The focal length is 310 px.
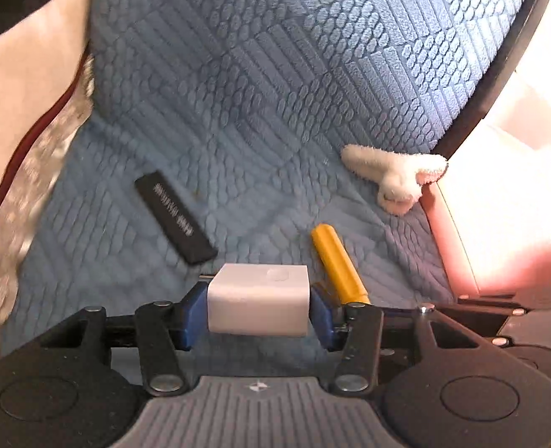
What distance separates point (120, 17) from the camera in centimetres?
18.4

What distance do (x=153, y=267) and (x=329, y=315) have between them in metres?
0.13

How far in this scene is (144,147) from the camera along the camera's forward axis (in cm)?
24.8

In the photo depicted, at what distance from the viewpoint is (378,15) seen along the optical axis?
20.9cm

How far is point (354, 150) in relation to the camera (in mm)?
300

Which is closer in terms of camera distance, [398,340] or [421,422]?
[421,422]

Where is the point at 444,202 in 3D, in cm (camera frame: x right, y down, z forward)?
(18.0, -2.2, 30.1)

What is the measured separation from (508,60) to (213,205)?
31.5 centimetres

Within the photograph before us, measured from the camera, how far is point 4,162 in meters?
0.13

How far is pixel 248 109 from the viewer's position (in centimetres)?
26.6

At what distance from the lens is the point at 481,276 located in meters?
0.24

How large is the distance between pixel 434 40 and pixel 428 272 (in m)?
0.21

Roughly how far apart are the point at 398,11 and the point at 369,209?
0.18 metres

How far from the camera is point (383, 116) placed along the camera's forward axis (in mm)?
285

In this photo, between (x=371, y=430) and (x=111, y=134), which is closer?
(x=371, y=430)

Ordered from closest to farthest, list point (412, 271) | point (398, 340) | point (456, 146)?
point (398, 340) < point (412, 271) < point (456, 146)

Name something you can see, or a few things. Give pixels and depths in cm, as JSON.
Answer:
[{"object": "white charger block", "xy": [259, 298], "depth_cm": 13.5}, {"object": "blue textured seat cushion", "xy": [261, 79], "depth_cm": 24.8}, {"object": "black flat stick", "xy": [175, 217], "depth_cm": 21.8}, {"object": "pink container", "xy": [500, 242], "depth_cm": 22.8}]

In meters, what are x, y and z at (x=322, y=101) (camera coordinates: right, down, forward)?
(0.044, -0.113, 0.276)
